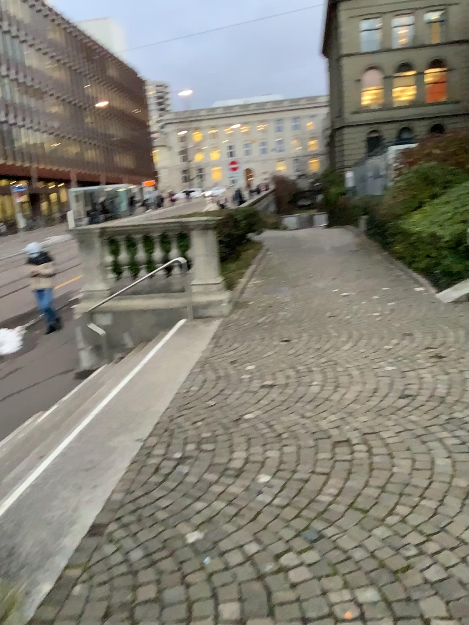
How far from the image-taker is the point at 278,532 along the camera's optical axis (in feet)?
8.16

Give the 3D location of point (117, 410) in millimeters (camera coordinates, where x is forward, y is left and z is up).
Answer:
(4242, 954, -859)

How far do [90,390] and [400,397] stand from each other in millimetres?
2787

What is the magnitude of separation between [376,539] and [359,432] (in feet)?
3.67

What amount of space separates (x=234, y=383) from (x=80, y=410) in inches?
52.7

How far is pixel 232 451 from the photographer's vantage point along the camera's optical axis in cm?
335

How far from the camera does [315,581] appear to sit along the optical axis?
7.00 ft

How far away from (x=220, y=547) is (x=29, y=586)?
84 cm

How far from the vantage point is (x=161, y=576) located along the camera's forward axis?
2277 mm

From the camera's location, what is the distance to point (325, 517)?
100 inches

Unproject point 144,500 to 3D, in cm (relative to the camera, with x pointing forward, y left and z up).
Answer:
(289, 50, -109)

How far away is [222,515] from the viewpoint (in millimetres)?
2688

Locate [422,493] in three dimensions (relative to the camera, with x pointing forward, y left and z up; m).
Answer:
(2.66, -0.98, -0.97)

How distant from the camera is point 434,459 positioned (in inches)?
119

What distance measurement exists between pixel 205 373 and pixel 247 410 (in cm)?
96

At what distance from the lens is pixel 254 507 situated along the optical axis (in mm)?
2717

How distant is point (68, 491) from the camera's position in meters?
3.06
